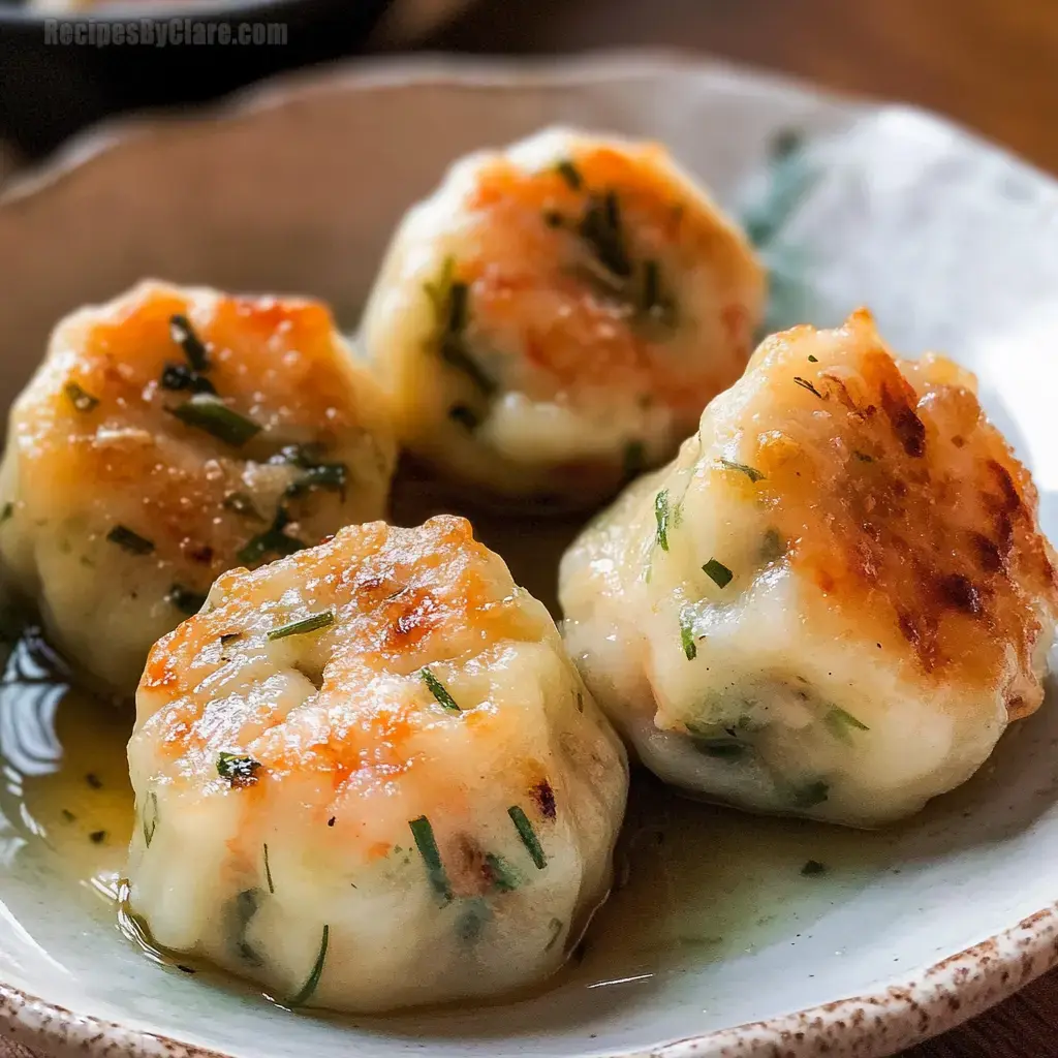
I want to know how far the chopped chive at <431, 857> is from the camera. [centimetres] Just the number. 17.5
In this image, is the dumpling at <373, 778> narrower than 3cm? No.
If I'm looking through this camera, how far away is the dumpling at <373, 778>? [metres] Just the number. 0.174
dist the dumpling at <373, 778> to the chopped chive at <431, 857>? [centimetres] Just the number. 0.9
